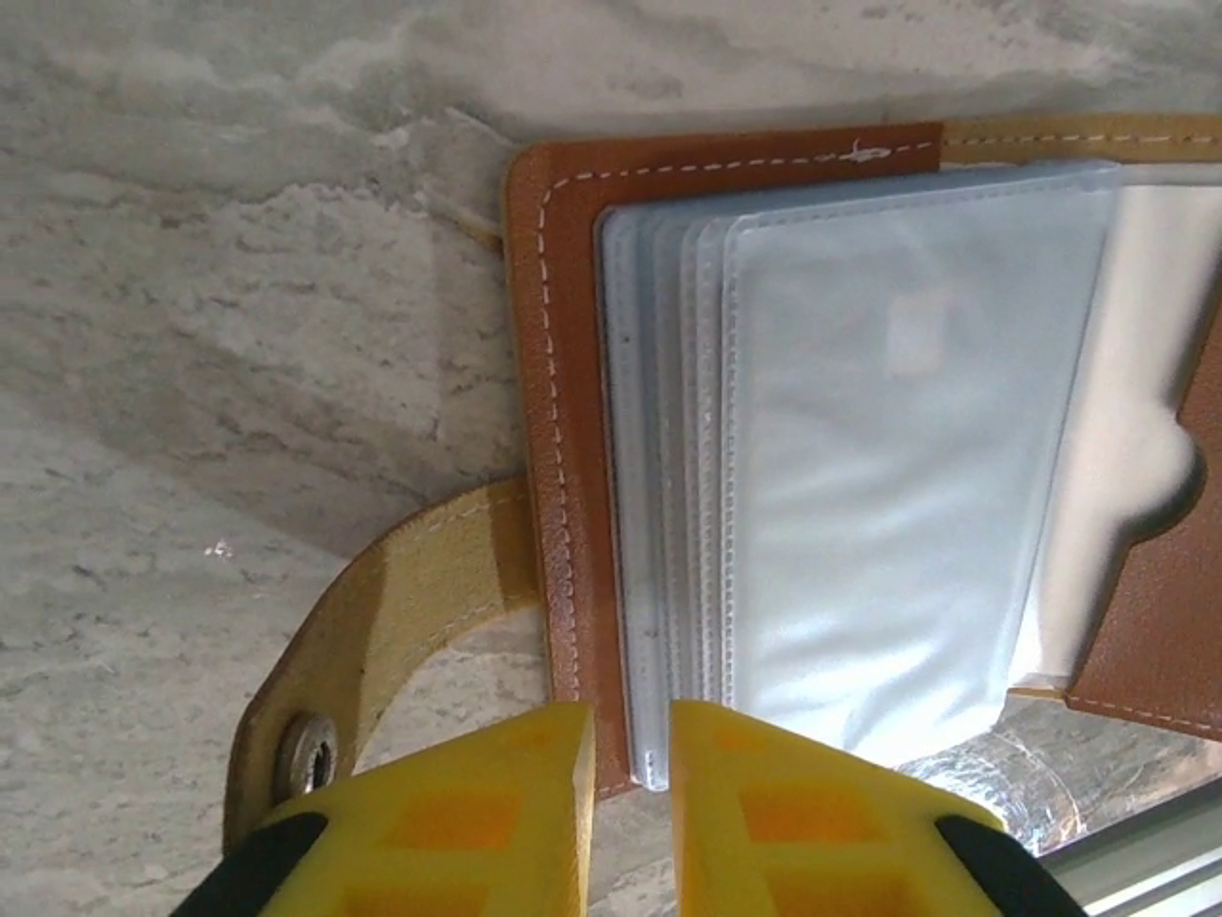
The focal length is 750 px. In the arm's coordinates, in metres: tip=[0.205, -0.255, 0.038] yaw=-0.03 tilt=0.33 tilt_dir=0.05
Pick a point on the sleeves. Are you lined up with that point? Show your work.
Sleeves: at (879, 440)
Going straight down, the gripper lands at: (586, 645)
Offset right in the picture ≈ 0.038 m
Offset up in the picture ≈ 0.031 m
Picture right, in the arm's axes = (cos(yaw), sin(yaw)) = (cos(-0.03), sin(-0.03)) = (1.000, -0.030)
Picture up, in the arm's axes = (-sin(yaw), cos(yaw)) = (0.030, 1.000)
Move = offset right · picture right + offset up · picture up = 0.038 · (1.000, -0.030) + 0.031 · (0.030, 1.000) = (0.039, 0.030) m
New position = tip + move = (0.205, -0.255) + (0.039, 0.030) = (0.244, -0.225) m
Distance to move = √(0.039² + 0.030²) = 0.049 m
Lined up (within 0.02 m)? 0.049 ≥ 0.02, so no
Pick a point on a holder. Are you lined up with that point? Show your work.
Holder: at (564, 383)
Going straight down, the gripper lands at: (586, 645)
Offset right in the picture ≈ -0.002 m
Offset up in the picture ≈ 0.041 m
Picture right, in the arm's axes = (cos(yaw), sin(yaw)) = (cos(-0.03), sin(-0.03)) = (1.000, -0.030)
Picture up, in the arm's axes = (-sin(yaw), cos(yaw)) = (0.030, 1.000)
Move = offset right · picture right + offset up · picture up = -0.002 · (1.000, -0.030) + 0.041 · (0.030, 1.000) = (-0.001, 0.041) m
New position = tip + move = (0.205, -0.255) + (-0.001, 0.041) = (0.204, -0.214) m
Distance to move = √((-0.001)² + 0.041²) = 0.041 m
Lined up (within 0.02 m)? 0.041 ≥ 0.02, so no
